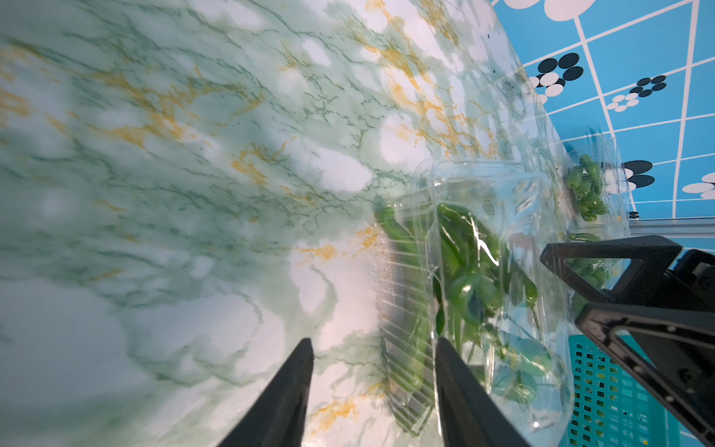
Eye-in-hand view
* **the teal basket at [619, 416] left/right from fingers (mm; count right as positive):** +319
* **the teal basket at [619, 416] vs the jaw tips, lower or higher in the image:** lower
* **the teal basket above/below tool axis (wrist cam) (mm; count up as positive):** -278
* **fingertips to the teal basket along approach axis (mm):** 110
